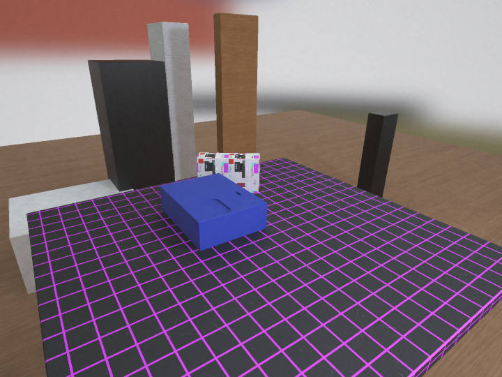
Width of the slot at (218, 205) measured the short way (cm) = 2.8
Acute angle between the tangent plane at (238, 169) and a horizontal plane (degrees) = 90
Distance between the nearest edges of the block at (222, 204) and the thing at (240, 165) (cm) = 1.3
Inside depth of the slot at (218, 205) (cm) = 0.4
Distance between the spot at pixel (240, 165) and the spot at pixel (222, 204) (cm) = 19.8
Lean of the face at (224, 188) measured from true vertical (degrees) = 90
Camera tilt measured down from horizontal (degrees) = 24
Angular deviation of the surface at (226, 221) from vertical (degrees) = 0
